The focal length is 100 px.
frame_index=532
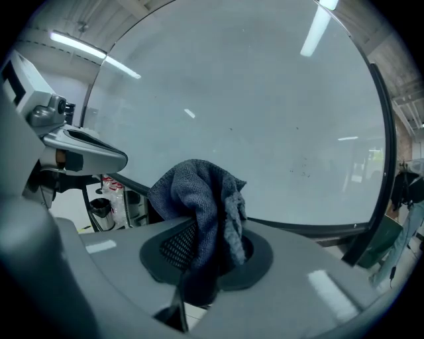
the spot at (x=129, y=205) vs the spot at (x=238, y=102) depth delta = 22 inches
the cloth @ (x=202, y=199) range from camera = 4 inches
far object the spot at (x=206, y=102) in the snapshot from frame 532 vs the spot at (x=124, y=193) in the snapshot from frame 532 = the spot at (x=124, y=193) in the snapshot from frame 532
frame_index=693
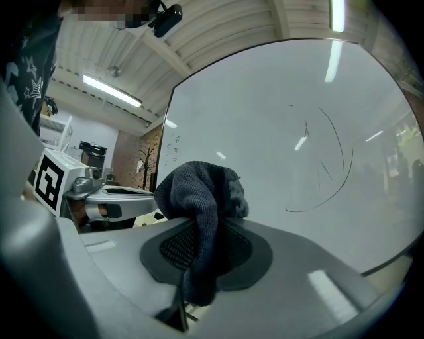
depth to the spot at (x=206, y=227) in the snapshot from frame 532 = 3 inches
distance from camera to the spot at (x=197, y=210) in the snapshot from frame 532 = 3 inches
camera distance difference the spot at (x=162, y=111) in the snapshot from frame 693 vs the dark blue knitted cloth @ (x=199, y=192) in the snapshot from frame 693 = 76 inches
